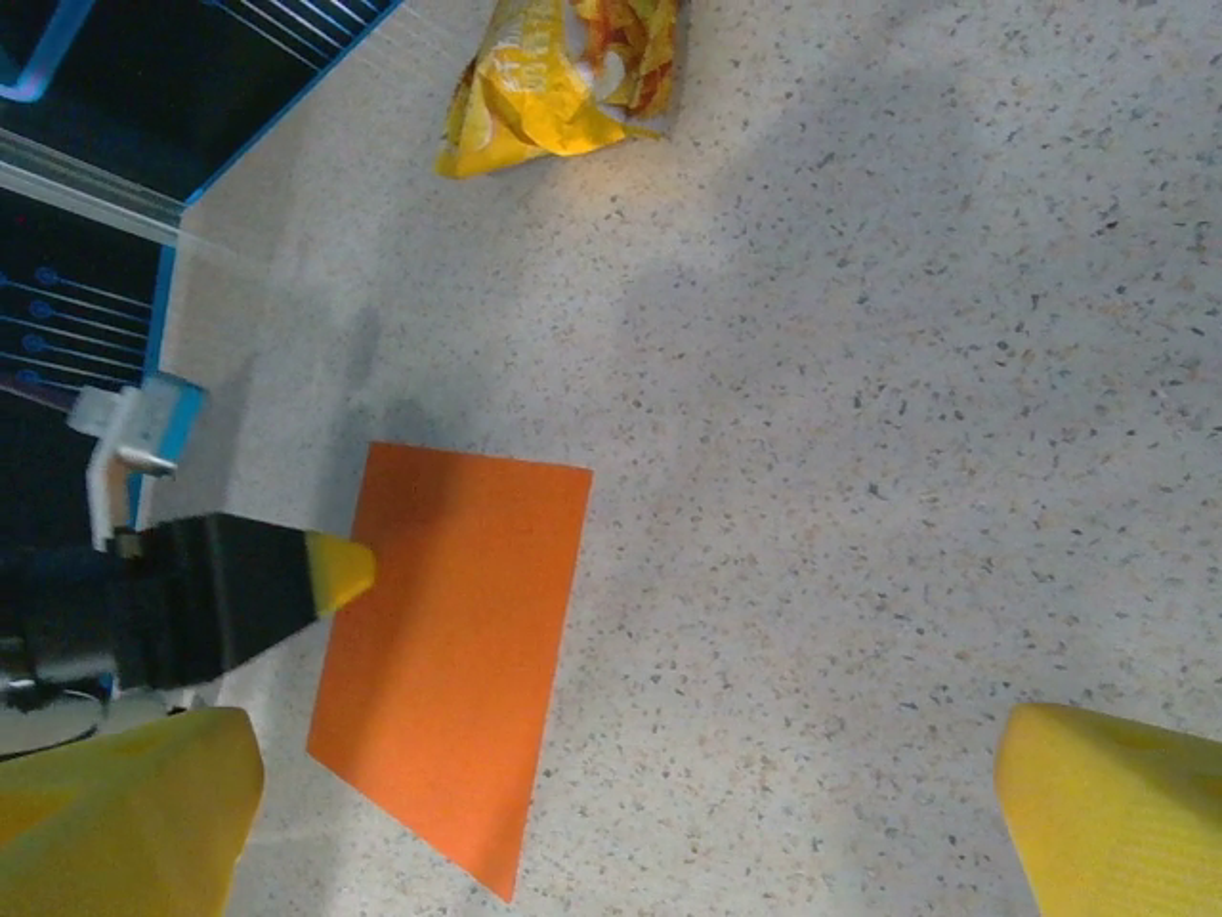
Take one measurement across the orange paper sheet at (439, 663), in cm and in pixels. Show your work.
Real size ≈ 18.7 cm
Edges: (409, 825), (479, 457)
Apparent size = √((479 - 409)² + (825 - 457)²) = 375 px
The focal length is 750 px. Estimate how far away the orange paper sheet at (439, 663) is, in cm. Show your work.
Depth = focal length × real size / apparent size = 750 × 18.7 / 375 = 37.4 cm
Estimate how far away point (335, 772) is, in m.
0.419
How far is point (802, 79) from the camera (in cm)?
29.5
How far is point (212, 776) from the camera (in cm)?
8.5
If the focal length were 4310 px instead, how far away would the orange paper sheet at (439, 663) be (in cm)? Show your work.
Depth = focal length × real size / apparent size = 4310 × 18.7 / 375 = 214.9 cm
